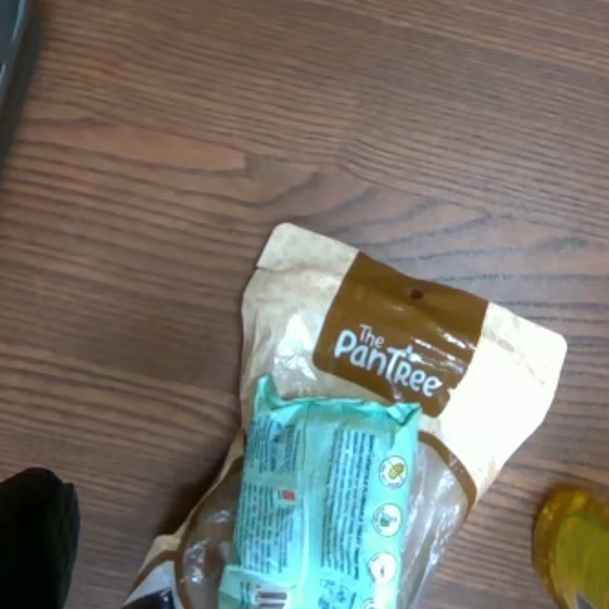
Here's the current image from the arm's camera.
Q: In a mirrored, selfie-style preview of this shot, which way from the yellow bottle near (587, 538) is the mint-green packet near (315, 567): right or left? Return JSON.
A: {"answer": "right"}
Q: Making a two-panel strip of the yellow bottle near (587, 538) and the mint-green packet near (315, 567) arranged as they are in the photo, which panel goes on the left, the mint-green packet near (315, 567) or the yellow bottle near (587, 538)? Return JSON.
A: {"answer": "the mint-green packet"}
